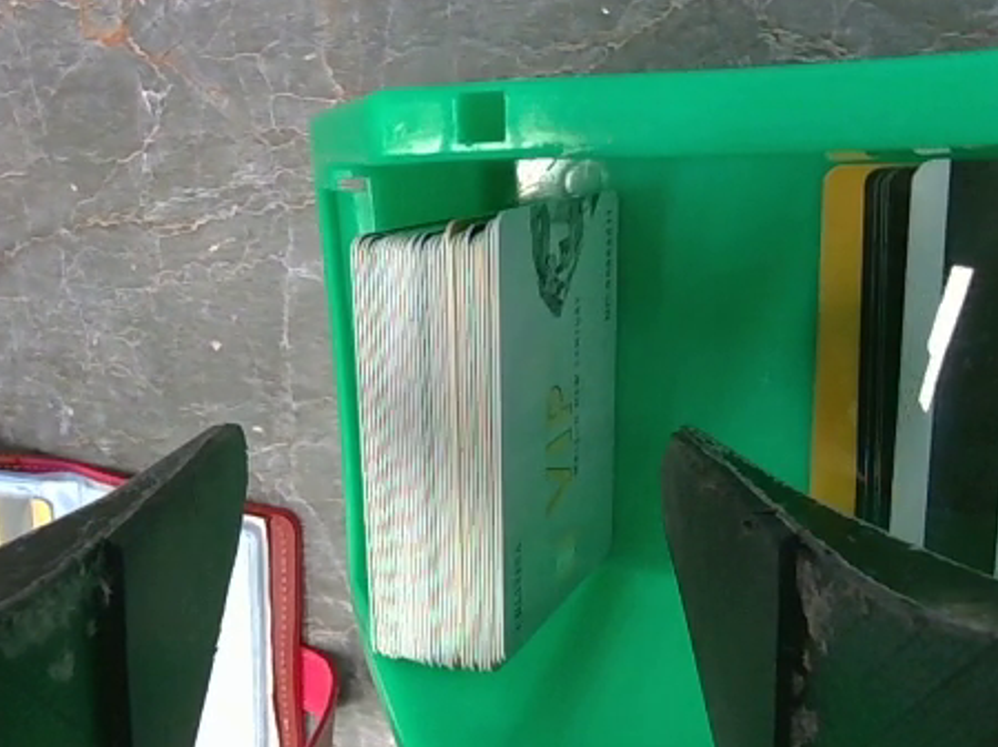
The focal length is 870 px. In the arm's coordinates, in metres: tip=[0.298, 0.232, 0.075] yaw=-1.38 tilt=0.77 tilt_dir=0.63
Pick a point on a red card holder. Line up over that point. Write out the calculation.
Red card holder: pixel (304, 681)
Spot straight below the gripper: (461, 435)
Gap right in the picture ≈ -0.075 m
Gap up in the picture ≈ -0.103 m
Picture right, in the arm's axes = (cos(yaw), sin(yaw)) = (cos(-1.38), sin(-1.38)) = (0.190, -0.982)
Picture up, in the arm's axes = (-sin(yaw), cos(yaw)) = (0.982, 0.190)
Move = gap right · picture right + gap up · picture up = -0.075 · (0.190, -0.982) + (-0.103) · (0.982, 0.190) = (-0.115, 0.054) m
Goal = tip + move = (0.298, 0.232) + (-0.115, 0.054) = (0.183, 0.286) m
Distance to move = √((-0.115)² + 0.054²) = 0.127 m
Lined up before moving (within 0.02 m)? 0.127 ≥ 0.02, so no
